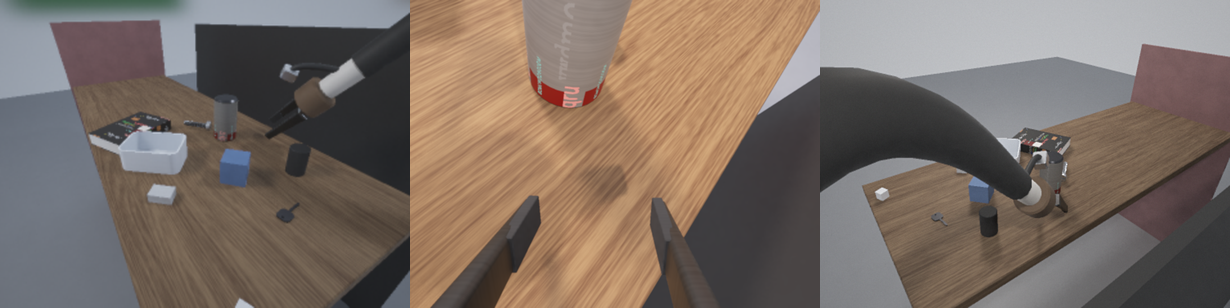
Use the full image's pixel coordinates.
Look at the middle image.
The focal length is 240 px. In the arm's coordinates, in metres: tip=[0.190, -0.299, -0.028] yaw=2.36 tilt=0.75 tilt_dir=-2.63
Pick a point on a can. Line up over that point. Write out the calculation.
Can: at (571, 47)
Going straight down, the gripper lands at: (586, 218)
Gap right in the image ≈ -0.025 m
Gap up in the image ≈ 0.091 m
Image right, in the arm's axes = (cos(yaw), sin(yaw)) = (cos(2.36), sin(2.36)) = (-0.710, 0.704)
Image up, in the arm's axes = (-sin(yaw), cos(yaw)) = (-0.704, -0.710)
Move = gap right * image right + gap up * image up = -0.025 * (-0.710, 0.704) + 0.091 * (-0.704, -0.710) = (-0.046, -0.082) m
Goal = tip + move = (0.190, -0.299) + (-0.046, -0.082) = (0.144, -0.381) m
Length of the move = sqrt((-0.046)^2 + (-0.082)^2) = 0.094 m
Lined up to begin with (within 0.02 m)? 0.094 >= 0.02, so no
